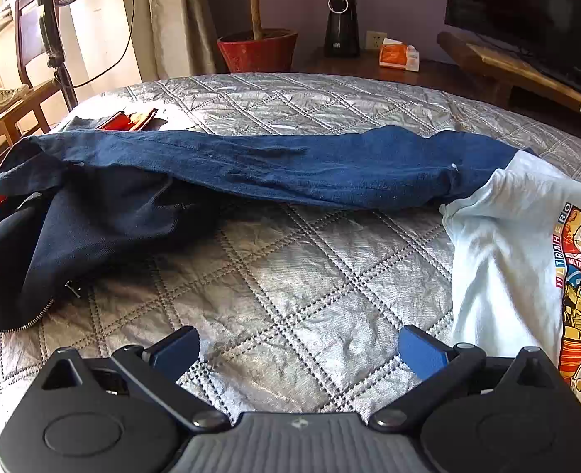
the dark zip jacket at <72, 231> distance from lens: 16.0 cm
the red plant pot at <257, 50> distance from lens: 78.9 cm
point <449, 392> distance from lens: 6.4 cm
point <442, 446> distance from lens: 4.4 cm
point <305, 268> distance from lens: 18.6 cm
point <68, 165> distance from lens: 20.5 cm
